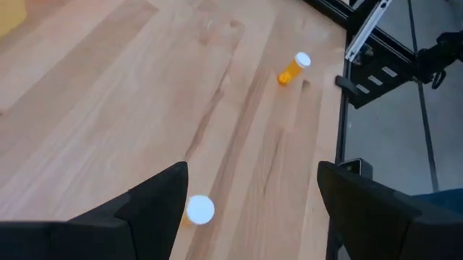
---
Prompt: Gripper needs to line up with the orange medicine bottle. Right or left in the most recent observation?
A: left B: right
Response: B

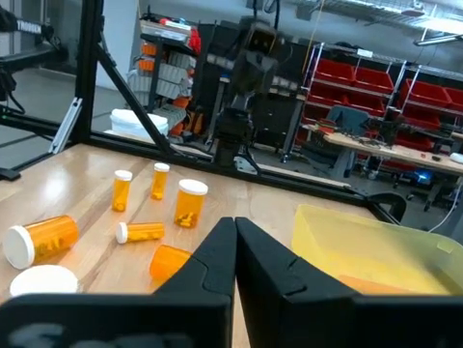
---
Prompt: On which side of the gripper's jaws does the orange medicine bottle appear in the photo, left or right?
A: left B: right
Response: A

